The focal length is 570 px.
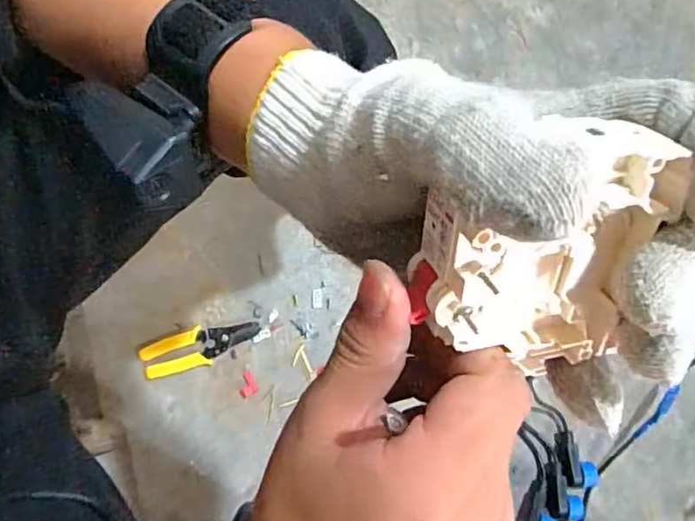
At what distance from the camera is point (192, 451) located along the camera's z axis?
77.0 centimetres

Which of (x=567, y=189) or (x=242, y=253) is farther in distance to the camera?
(x=242, y=253)

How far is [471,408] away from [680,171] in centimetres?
8.9

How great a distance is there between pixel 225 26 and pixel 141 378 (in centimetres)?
64.2

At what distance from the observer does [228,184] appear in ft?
2.565

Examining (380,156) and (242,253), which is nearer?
(380,156)

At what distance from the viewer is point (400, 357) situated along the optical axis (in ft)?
0.578

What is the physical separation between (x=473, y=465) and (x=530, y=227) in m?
0.069

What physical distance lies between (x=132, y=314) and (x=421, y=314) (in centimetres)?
67.9

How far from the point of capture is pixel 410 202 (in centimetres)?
17.6

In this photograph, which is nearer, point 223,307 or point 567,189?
point 567,189

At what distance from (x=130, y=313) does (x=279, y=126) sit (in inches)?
24.66

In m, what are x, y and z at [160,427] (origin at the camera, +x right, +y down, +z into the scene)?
(-0.255, 0.227, 0.771)

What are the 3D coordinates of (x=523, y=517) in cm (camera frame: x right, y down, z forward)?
(23.0, 33.5, 73.8)

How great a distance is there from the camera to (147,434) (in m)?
0.768

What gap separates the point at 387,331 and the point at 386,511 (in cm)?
5.0

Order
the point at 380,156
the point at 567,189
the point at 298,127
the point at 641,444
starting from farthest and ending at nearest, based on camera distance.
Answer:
the point at 641,444, the point at 298,127, the point at 380,156, the point at 567,189

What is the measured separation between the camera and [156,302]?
78.0 centimetres

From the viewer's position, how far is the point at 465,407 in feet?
0.524

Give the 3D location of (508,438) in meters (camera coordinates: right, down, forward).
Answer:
(0.047, 0.051, 0.163)

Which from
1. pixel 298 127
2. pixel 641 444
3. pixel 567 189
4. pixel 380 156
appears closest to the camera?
pixel 567 189

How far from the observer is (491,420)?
0.518 ft

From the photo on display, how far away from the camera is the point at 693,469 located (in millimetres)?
745
